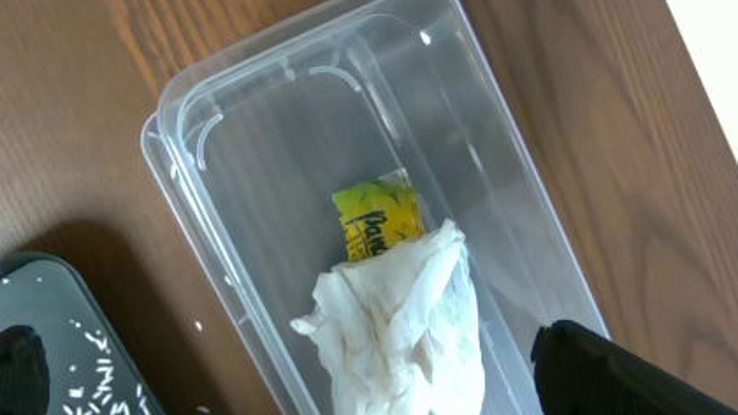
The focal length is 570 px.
For the fingertips to be even with the tissue seen at column 390, row 326, the arm must advance 157 mm.
Taken left-right from the claw, the tissue seen at column 390, row 326 is located 56 mm right.
